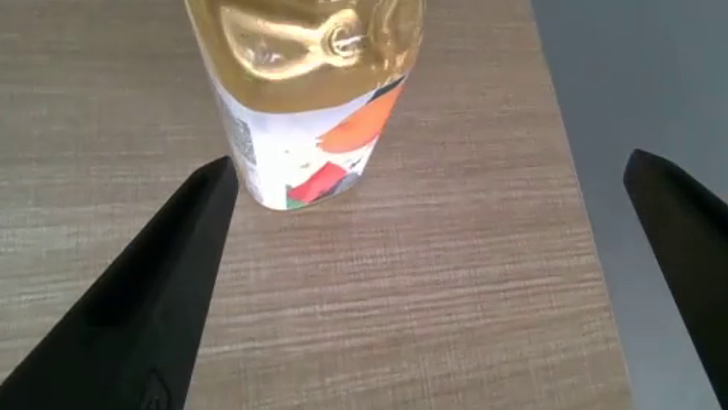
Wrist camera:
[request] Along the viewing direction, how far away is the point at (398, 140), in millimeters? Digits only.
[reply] 289
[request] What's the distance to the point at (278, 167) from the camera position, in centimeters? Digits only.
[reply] 17.7
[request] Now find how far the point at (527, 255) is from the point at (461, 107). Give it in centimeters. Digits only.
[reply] 9.9
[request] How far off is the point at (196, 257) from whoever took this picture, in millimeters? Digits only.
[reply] 97
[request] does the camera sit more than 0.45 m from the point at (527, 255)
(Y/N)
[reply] N
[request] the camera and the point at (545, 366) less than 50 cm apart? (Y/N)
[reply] Y
